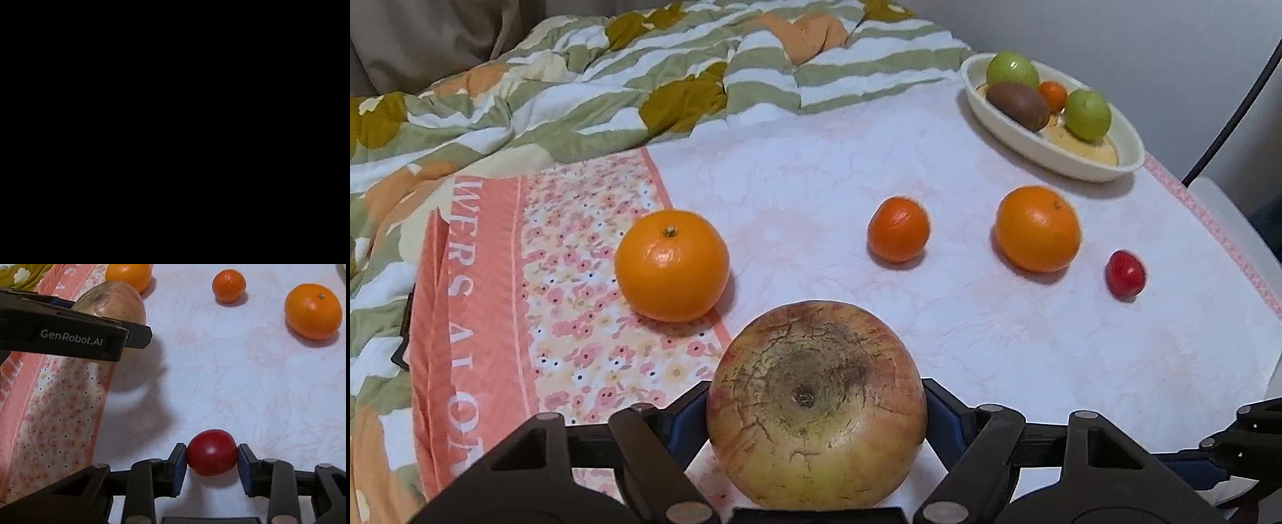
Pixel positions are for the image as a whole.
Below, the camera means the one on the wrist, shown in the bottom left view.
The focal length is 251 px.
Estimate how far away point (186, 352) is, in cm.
24.1
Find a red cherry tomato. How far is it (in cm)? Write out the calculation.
Position in the image: (212, 452)
Opposite edges: (208, 430), (215, 475)
Apparent size = √((215 − 208)² + (475 − 430)²) = 46 px
True size ≈ 2.7 cm
Distance = focal length × true size ÷ apparent size = 251 × 2.7 ÷ 46 = 14.7 cm
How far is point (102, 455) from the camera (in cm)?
20.0
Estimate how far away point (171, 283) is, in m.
0.296
